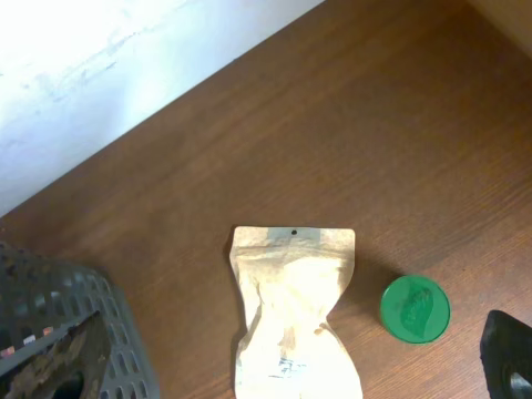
In the pointing direction, the distance still to close between the jaws and the green-lidded jar is 20.0 cm.
In this image, the depth of the beige paper pouch is roughly 43.0 cm.
The side-to-side move that centers the gripper on the beige paper pouch is 0.8 cm left.
To grasp the green-lidded jar, the jaws have to slide right.
